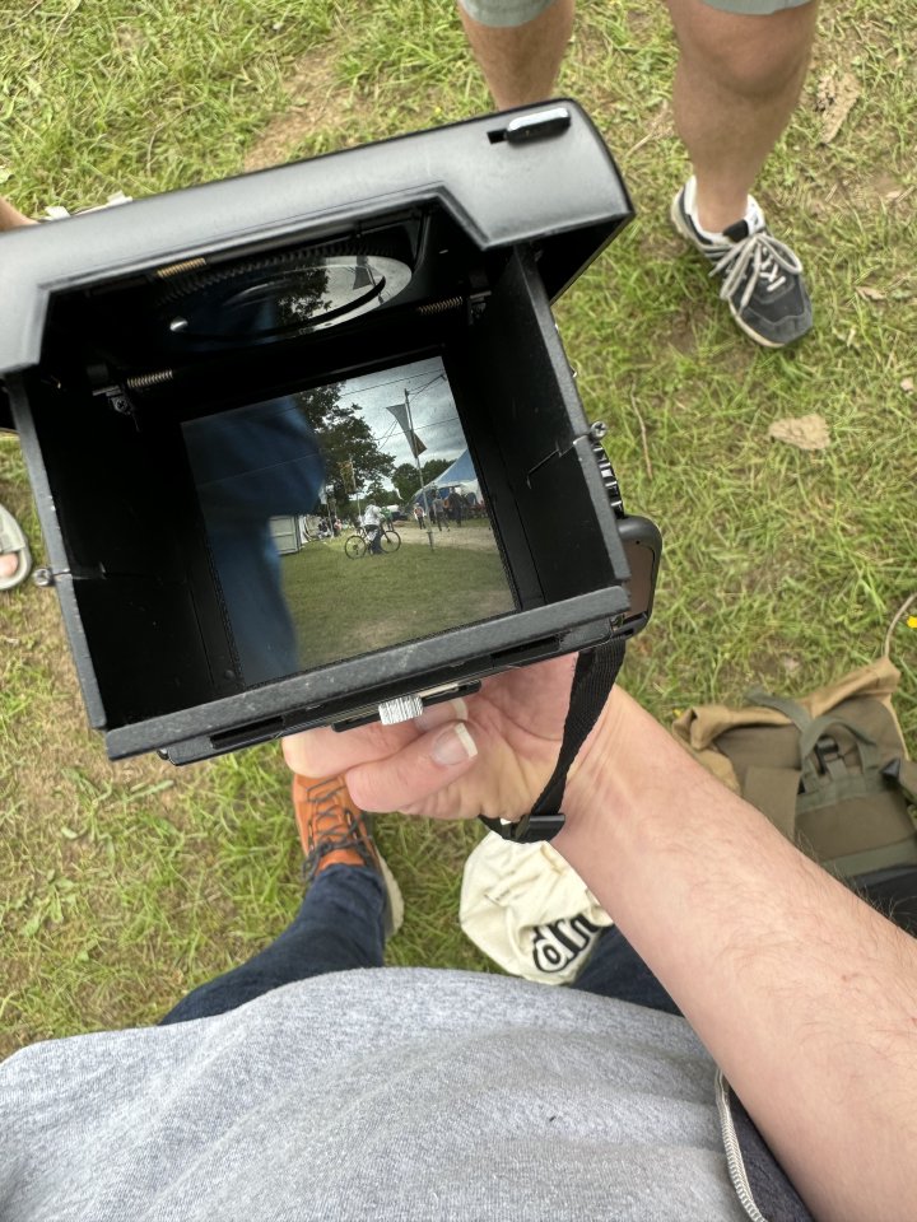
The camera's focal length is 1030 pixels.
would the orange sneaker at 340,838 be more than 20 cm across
no

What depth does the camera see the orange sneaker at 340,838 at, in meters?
The orange sneaker at 340,838 sits about 1.211 m away.

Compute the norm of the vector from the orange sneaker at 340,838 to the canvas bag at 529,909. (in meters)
Somewhere around 0.234 m.

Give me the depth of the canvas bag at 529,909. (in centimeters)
It's 117.5 cm away.

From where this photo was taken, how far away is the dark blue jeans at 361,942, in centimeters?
The dark blue jeans at 361,942 sits about 111.7 cm away.

